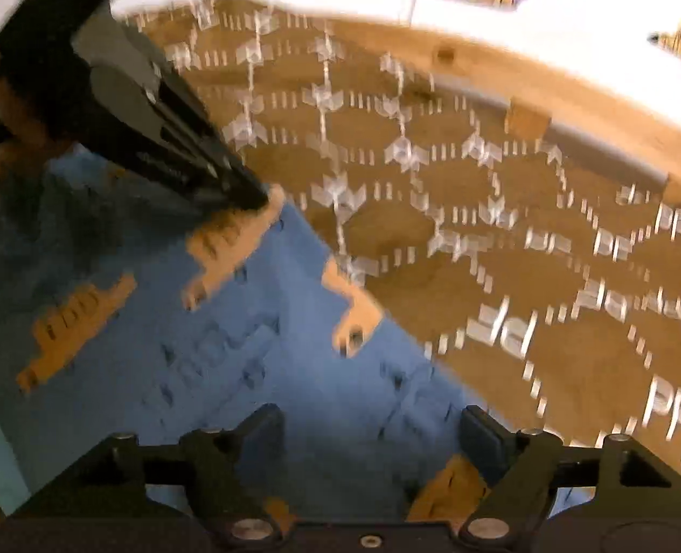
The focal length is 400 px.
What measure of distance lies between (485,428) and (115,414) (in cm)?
16.9

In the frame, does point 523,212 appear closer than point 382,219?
No

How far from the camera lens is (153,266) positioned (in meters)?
0.233

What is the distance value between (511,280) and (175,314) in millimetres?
191

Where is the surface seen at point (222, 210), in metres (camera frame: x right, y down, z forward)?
(-0.077, -0.044, 0.253)

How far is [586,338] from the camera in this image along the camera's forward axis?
18.1 cm

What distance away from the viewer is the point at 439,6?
1.393 ft

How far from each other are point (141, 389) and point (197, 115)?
155 mm

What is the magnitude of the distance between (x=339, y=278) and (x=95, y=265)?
165 millimetres

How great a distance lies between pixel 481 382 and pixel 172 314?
0.166 m

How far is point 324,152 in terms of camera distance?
323mm

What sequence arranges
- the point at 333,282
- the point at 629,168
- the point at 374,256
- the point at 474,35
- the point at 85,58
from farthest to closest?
the point at 474,35
the point at 629,168
the point at 374,256
the point at 333,282
the point at 85,58

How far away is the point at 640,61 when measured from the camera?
1.030ft

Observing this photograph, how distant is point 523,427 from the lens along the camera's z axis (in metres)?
0.160

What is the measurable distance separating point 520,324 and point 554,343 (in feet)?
0.069

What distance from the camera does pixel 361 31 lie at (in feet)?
1.400

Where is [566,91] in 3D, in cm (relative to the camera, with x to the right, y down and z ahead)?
(22.6, -19.8, 33.7)

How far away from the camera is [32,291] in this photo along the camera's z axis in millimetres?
218

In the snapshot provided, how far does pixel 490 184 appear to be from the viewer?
333mm

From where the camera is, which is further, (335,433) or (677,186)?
(677,186)

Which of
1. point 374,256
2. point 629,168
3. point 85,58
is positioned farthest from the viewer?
point 629,168

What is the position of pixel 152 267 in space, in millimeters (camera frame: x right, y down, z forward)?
(-118, -8, 233)

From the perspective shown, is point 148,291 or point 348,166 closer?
point 148,291
